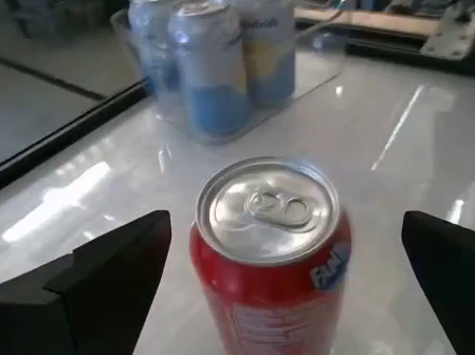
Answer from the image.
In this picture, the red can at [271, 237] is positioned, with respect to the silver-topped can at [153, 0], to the right.
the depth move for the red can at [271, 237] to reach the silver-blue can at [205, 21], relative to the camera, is farther
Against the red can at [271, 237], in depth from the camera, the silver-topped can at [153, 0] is farther.
